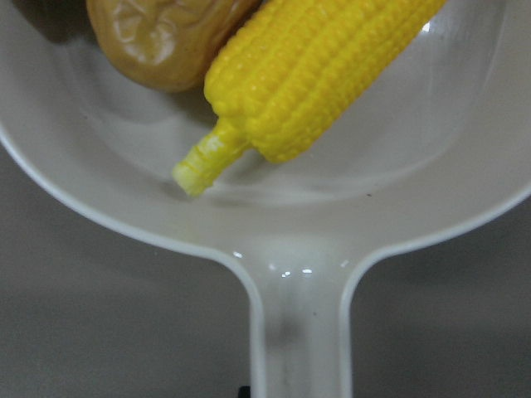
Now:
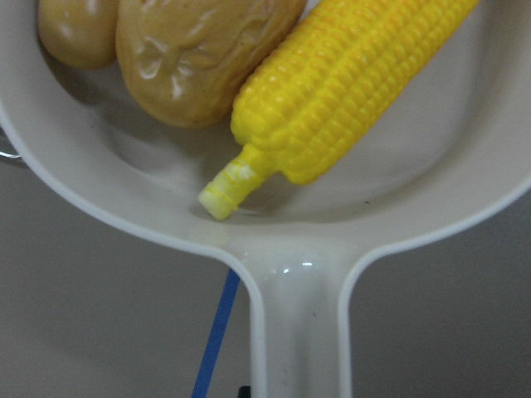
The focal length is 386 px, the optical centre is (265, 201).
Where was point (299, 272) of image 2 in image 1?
moved
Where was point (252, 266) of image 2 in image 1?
moved
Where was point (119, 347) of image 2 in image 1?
out of view
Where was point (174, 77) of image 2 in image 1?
moved
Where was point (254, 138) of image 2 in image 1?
moved
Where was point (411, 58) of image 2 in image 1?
moved
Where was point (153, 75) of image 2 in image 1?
moved
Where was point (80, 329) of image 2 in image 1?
out of view
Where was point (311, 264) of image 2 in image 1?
moved
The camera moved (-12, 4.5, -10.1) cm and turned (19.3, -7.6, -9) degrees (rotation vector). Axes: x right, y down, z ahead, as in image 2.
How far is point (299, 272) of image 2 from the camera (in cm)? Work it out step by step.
In image 1: it moved, so can't triangulate
Estimated depth ~ 13.5 cm
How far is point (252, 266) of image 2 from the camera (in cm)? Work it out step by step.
In image 1: it moved, so can't triangulate
Estimated depth ~ 13.2 cm
